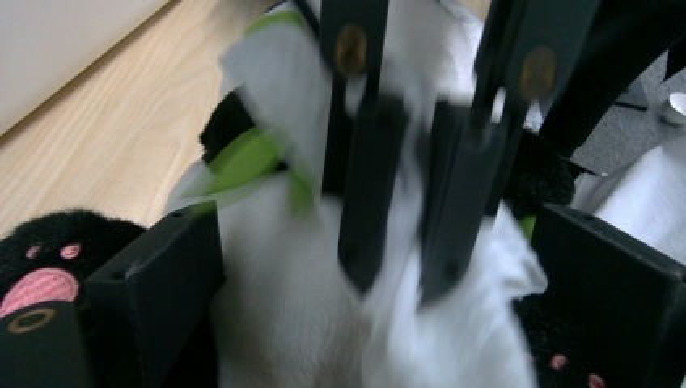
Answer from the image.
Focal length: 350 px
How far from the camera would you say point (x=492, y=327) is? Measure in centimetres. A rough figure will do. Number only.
6
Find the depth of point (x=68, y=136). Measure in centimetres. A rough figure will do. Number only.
22
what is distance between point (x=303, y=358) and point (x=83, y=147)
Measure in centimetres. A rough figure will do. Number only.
22
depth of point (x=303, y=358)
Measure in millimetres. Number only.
77
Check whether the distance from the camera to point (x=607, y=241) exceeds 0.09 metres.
nope
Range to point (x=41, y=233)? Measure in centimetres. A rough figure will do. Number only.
7
